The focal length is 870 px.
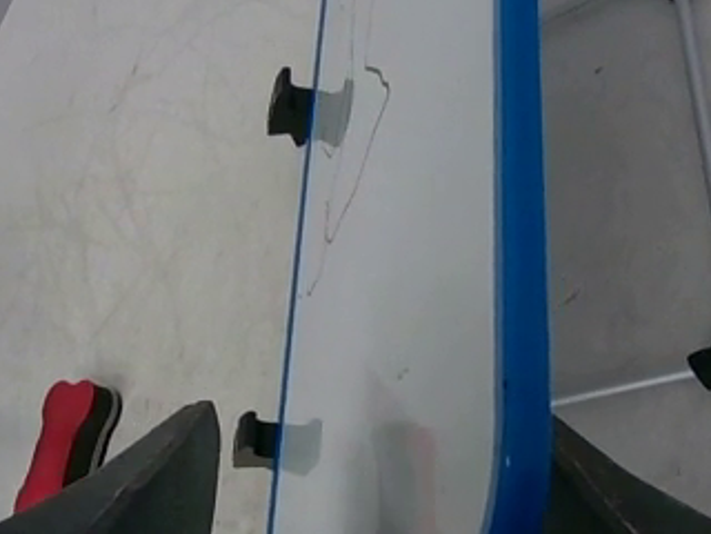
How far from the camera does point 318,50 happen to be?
1.209 feet

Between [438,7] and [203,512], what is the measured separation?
0.099 metres

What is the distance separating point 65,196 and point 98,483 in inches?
18.14

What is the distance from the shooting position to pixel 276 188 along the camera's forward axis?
40.0cm

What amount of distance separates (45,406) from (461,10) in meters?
0.339

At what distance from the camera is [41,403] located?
0.461 metres

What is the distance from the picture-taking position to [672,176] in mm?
265

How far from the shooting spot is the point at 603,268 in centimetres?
26.8

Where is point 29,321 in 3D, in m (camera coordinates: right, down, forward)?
(-0.189, 0.032, 0.505)

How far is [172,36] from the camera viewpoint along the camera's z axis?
53.1 centimetres

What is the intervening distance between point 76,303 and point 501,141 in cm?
40.5

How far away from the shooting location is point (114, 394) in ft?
1.345

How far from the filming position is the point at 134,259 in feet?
1.495

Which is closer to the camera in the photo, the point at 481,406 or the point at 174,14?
the point at 481,406

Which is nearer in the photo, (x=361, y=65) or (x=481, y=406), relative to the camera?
(x=481, y=406)

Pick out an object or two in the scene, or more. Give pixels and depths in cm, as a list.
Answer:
- small flat rectangular whiteboard (409, 337): 14.5 cm

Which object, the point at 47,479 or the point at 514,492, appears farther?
the point at 47,479

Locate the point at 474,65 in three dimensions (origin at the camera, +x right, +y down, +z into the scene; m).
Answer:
(0.018, -0.030, 0.132)
